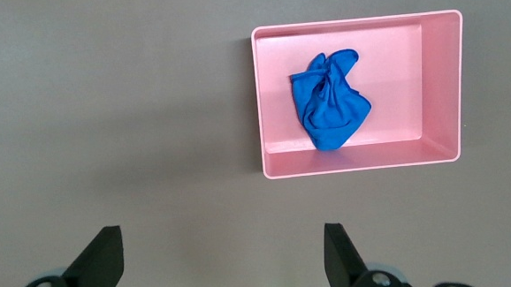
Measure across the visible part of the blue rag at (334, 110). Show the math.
True size ≈ 16.5 cm
Edges: (320, 54), (343, 143)
Apparent size = √((343 - 320)² + (143 - 54)²) = 92 px
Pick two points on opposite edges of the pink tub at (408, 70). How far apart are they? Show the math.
True size ≈ 33.1 cm
Edges: (258, 103), (460, 85)
Apparent size = √((460 - 258)² + (103 - 85)²) = 203 px
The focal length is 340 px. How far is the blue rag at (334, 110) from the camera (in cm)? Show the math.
Depth = focal length × true size / apparent size = 340 × 16.5 / 92 = 61.0 cm
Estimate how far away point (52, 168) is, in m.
0.642
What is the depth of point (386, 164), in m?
0.564
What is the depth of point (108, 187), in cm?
65.0
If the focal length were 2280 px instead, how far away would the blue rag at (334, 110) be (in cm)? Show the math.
Depth = focal length × true size / apparent size = 2280 × 16.5 / 92 = 408.9 cm
